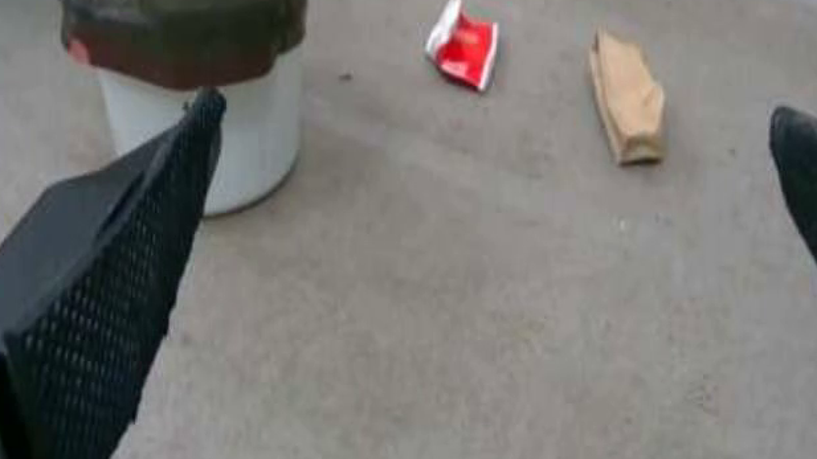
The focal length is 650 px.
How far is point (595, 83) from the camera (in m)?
0.943
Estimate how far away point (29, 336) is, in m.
0.071
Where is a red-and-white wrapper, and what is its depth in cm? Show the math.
Pixel: (460, 41)
Opposite edges: (434, 24), (494, 60)
Apparent span = √((494 − 434)² + (60 − 24)²) = 70 px
Actual span ≈ 10.1 cm
Distance = focal length × actual span ÷ apparent span = 650 × 10.1 ÷ 70 = 93.8 cm
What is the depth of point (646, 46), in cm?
110.6
